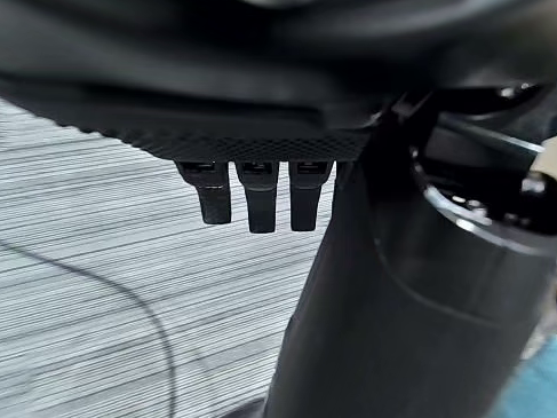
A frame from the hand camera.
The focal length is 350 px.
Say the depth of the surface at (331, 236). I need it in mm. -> 74 millimeters.
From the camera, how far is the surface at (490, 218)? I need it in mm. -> 57 millimeters.
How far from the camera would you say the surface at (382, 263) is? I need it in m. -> 0.062 meters.
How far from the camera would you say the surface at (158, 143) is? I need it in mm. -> 71 millimeters.
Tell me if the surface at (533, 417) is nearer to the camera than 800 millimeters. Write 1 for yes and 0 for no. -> 1
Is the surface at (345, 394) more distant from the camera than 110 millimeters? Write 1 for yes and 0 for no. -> 0
